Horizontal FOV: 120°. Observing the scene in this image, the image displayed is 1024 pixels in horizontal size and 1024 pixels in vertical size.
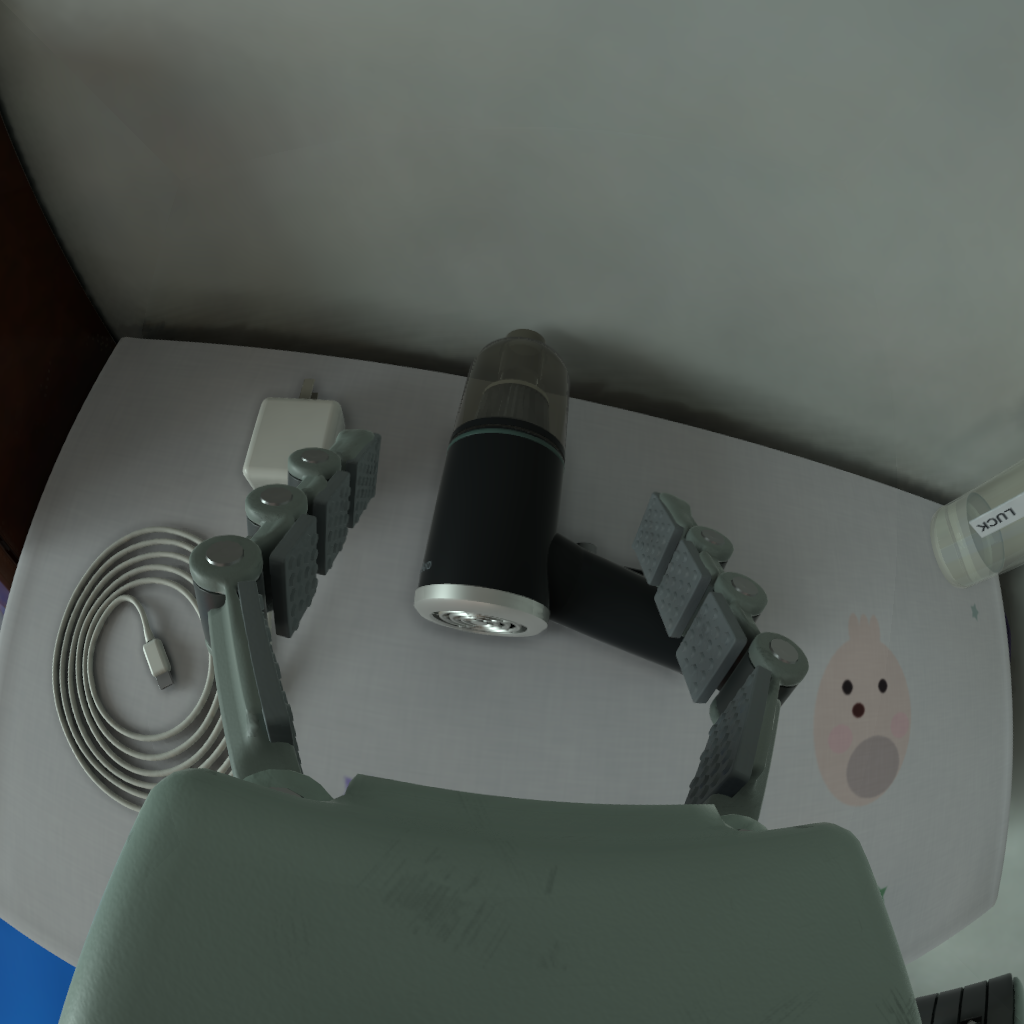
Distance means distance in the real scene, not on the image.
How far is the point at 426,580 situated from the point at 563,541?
61 millimetres

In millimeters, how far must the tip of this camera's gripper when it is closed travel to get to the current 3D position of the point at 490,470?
56

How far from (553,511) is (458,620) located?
63 mm

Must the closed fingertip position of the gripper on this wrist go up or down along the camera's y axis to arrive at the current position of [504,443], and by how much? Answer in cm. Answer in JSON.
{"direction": "up", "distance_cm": 2.8}

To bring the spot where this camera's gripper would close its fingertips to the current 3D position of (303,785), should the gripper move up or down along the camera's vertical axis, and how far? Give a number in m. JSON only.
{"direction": "down", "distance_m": 0.034}

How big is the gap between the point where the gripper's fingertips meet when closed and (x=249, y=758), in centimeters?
10.7

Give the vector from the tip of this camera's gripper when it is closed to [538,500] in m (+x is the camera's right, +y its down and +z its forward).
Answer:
(0.011, -0.004, 0.055)

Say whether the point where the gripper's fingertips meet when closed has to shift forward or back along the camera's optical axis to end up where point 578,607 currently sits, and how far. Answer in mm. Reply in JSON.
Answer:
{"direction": "forward", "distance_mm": 55}

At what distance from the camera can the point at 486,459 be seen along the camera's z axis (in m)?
0.206

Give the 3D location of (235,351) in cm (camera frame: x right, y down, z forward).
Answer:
(-17.7, -10.3, 26.9)

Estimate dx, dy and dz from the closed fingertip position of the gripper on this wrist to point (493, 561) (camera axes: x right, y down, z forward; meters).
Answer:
(-0.007, 0.020, 0.037)

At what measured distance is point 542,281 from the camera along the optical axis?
0.240 metres

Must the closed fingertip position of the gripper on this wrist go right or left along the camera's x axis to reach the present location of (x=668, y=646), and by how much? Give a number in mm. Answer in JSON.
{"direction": "right", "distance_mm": 71}

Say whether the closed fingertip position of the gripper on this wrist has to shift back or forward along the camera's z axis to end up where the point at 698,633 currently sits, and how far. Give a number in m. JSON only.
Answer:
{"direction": "back", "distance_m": 0.037}

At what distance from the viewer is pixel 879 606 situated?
0.919 ft

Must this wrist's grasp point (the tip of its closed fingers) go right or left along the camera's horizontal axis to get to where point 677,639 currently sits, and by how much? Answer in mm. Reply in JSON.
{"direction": "right", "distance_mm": 75}

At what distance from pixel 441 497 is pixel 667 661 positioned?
0.421 feet

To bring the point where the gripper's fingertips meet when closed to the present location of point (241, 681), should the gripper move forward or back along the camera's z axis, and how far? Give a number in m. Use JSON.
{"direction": "back", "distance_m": 0.089}

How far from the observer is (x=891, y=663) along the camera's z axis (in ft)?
0.867

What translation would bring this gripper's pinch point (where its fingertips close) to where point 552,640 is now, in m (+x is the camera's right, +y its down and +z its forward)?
(0.020, 0.064, 0.086)
